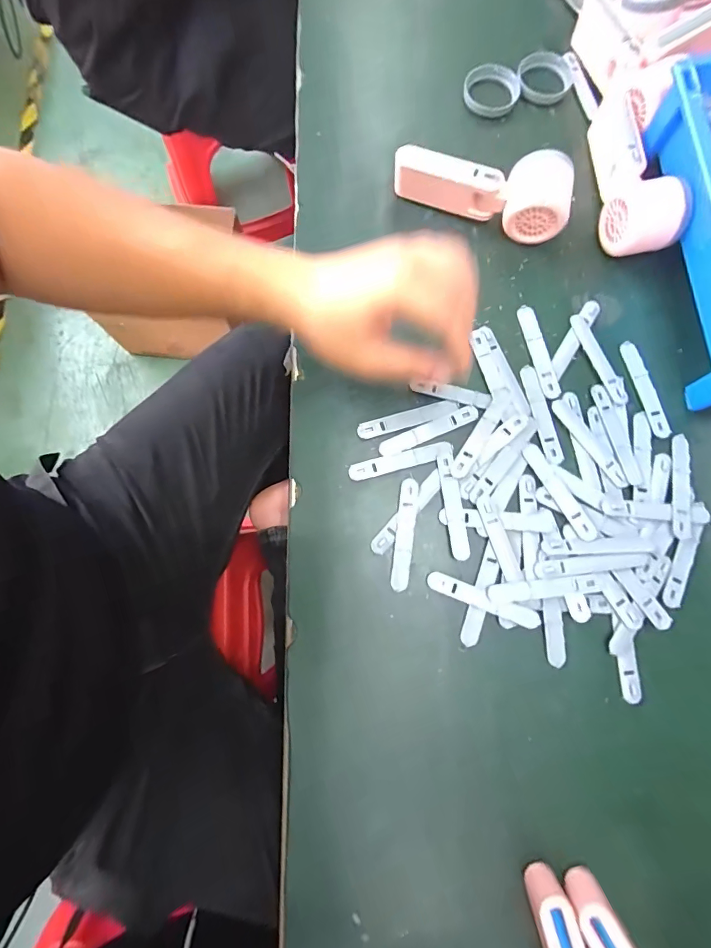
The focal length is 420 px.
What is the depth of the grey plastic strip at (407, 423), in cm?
38.6
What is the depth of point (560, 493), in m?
0.367
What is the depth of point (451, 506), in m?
0.368
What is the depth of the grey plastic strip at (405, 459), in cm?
37.9
